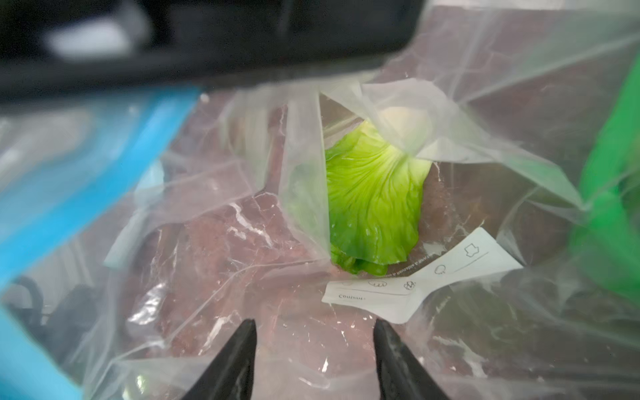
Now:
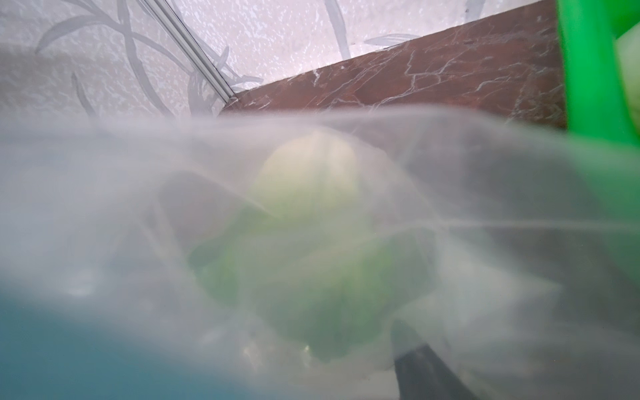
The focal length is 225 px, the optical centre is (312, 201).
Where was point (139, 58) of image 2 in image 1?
out of view
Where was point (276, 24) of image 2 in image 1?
out of view
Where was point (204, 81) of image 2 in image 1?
out of view
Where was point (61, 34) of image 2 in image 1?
out of view
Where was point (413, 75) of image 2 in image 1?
[492, 52]
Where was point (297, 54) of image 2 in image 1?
out of view
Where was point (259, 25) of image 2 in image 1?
out of view
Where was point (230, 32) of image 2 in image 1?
out of view
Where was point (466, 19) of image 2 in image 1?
[568, 3]
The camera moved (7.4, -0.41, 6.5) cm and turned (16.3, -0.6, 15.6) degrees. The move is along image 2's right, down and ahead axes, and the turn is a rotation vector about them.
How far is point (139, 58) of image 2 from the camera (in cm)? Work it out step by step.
Match in image 1: out of view, so can't triangulate
Estimated depth: about 51.1 cm
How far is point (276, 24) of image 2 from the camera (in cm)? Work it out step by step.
Match in image 1: out of view, so can't triangulate
Estimated depth: about 45.5 cm
